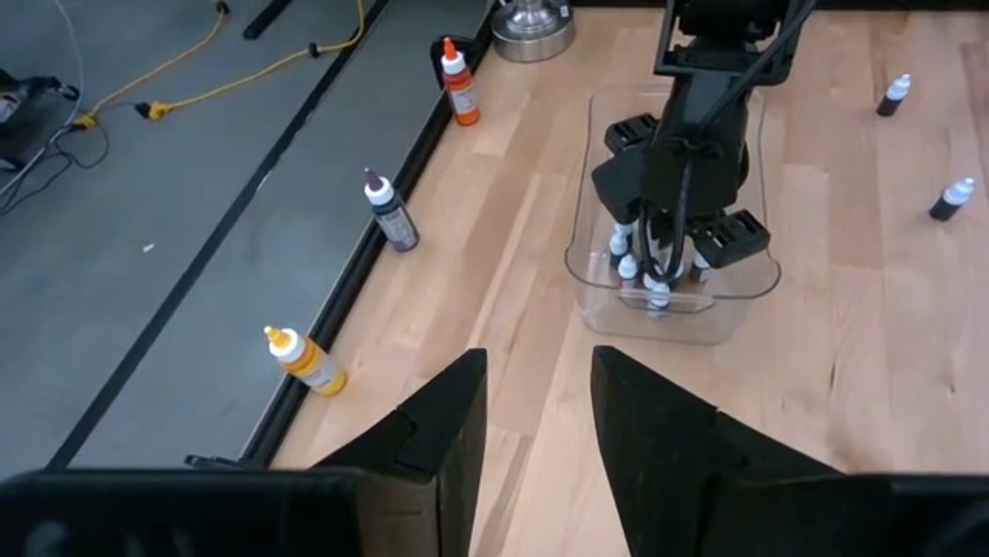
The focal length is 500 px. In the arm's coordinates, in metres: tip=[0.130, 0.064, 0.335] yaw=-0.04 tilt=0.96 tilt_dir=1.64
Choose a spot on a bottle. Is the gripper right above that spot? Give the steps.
Bottle: pixel (303, 358)
Going straight down, the gripper lands at: (583, 555)
Error right in the picture ≈ -0.232 m
Error up in the picture ≈ 0.153 m
Picture right, in the arm's axes = (cos(yaw), sin(yaw)) = (cos(-0.04), sin(-0.04)) = (0.999, -0.040)
Picture up, in the arm's axes = (-sin(yaw), cos(yaw)) = (0.040, 0.999)
Move = error right × picture right + error up × picture up = -0.232 × (0.999, -0.040) + 0.153 × (0.040, 0.999) = (-0.226, 0.162) m
Goal = tip + move = (0.130, 0.064) + (-0.226, 0.162) = (-0.096, 0.226) m
Distance to move = √((-0.226)² + 0.162²) = 0.278 m
Lined up (within 0.02 m)? 0.278 ≥ 0.02, so no
